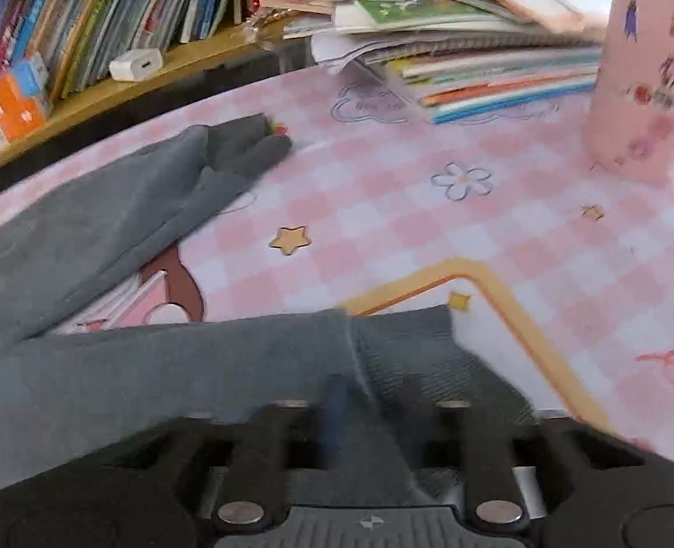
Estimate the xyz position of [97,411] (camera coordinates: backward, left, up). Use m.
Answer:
(-0.196, 0.125, -0.070)

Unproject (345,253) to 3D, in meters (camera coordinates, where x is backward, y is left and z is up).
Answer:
(-0.257, -0.005, 0.012)

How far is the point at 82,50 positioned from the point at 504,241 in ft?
1.627

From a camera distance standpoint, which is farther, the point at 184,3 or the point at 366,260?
the point at 184,3

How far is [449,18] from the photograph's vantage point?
0.965ft

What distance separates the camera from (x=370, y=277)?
0.797 ft

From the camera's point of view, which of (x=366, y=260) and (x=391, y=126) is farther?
(x=391, y=126)

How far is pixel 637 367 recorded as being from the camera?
0.593 ft

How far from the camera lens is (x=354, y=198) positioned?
0.949 ft

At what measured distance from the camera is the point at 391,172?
30.2 cm

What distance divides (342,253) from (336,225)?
2.5 cm

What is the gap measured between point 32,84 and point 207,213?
0.308 m

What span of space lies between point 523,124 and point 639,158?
0.104 meters

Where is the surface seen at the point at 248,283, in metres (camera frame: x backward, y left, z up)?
(-0.253, 0.052, -0.005)

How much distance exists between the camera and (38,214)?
0.311 meters

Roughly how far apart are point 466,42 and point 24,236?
1.322 feet

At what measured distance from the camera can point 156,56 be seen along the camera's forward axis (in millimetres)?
412

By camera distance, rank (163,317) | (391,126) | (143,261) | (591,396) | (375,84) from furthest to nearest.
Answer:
(375,84) → (391,126) → (143,261) → (163,317) → (591,396)

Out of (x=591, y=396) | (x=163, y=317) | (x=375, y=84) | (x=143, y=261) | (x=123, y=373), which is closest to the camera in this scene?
(x=591, y=396)

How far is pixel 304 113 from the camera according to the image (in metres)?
0.376

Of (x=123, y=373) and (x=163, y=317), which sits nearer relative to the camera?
(x=123, y=373)

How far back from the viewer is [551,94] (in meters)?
0.352

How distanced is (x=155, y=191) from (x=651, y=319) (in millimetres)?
335
